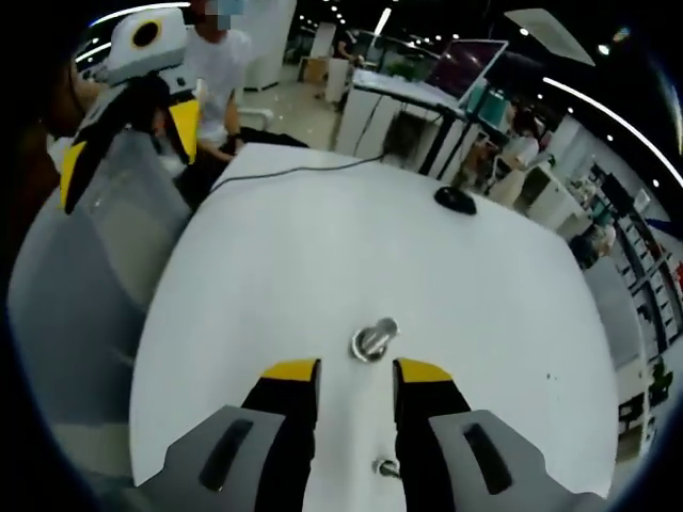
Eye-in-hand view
distance from camera to the spot at pixel x=450, y=243	36.5 cm
d(the spot at pixel x=313, y=102, the spot at pixel x=486, y=246)	375.0 cm
true distance the spot at pixel x=285, y=373 to the spot at pixel x=392, y=139	233.7 cm
d(the spot at pixel x=459, y=242, the spot at pixel x=450, y=243)	2.4 cm
the spot at pixel x=459, y=242 depth value	37.3 cm
farther item, the spot at pixel x=313, y=102 vs the spot at pixel x=541, y=277	the spot at pixel x=313, y=102
